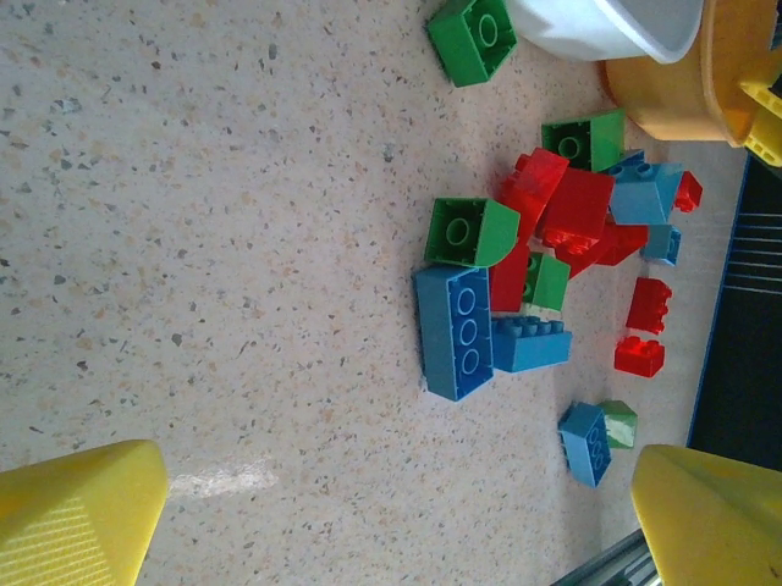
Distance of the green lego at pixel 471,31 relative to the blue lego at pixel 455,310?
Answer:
12.5 centimeters
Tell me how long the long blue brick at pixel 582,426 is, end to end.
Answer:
7.0 centimeters
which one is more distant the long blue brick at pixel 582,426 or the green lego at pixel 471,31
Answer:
the long blue brick
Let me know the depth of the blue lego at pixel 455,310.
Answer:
22.6 centimeters
